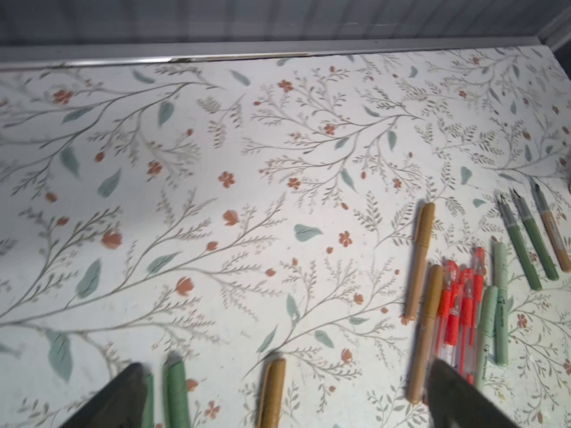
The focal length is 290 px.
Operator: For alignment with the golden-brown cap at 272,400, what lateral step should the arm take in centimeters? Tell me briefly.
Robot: Probably 1.0 cm to the left.
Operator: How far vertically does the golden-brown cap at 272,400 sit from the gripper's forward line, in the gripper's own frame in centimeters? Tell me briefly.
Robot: Shift 15.2 cm down to line up.
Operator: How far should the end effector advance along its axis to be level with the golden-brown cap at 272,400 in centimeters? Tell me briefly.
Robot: Still 8.6 cm.
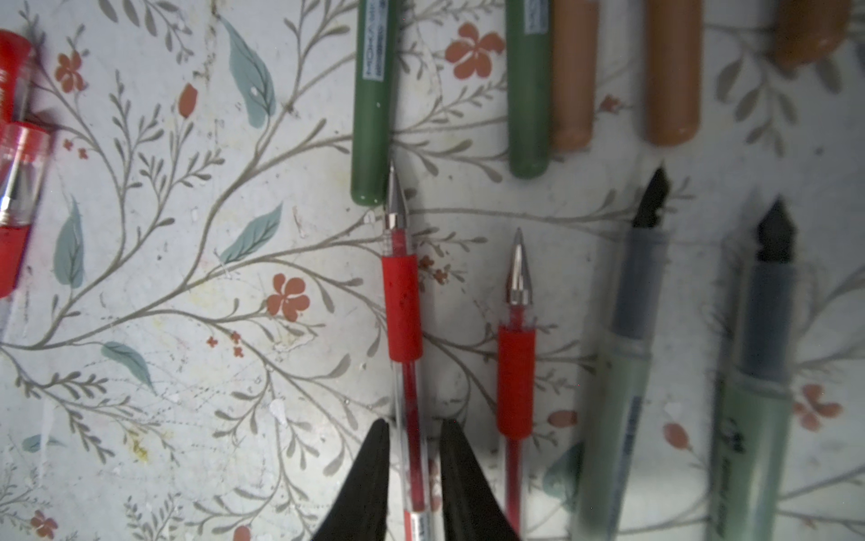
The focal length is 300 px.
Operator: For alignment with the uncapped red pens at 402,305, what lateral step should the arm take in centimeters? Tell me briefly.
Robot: Probably 0.6 cm to the left.
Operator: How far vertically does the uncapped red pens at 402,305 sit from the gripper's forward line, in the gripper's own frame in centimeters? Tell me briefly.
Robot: Shift 3.9 cm up to line up.
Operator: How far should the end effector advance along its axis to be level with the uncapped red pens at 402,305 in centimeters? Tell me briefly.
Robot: Still 1.1 cm.
